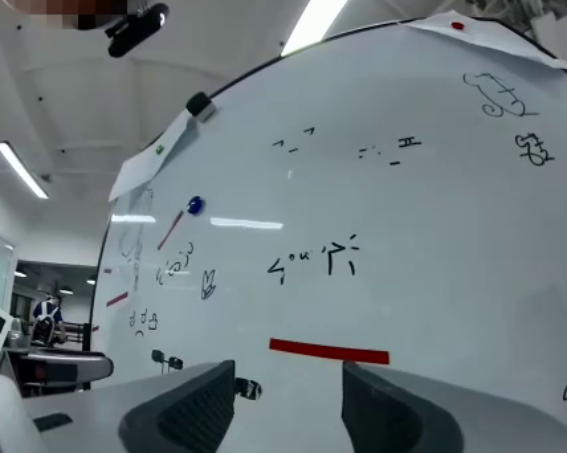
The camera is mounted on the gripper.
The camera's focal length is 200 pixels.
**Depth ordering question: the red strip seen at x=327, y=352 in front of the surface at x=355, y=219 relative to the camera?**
Yes.

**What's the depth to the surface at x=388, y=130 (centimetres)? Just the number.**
20.9

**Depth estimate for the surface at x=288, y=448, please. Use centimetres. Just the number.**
11.2

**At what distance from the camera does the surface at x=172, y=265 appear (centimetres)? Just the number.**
28.0

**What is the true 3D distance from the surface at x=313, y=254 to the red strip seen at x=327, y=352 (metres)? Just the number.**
0.089

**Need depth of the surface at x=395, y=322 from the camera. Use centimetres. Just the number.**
13.0

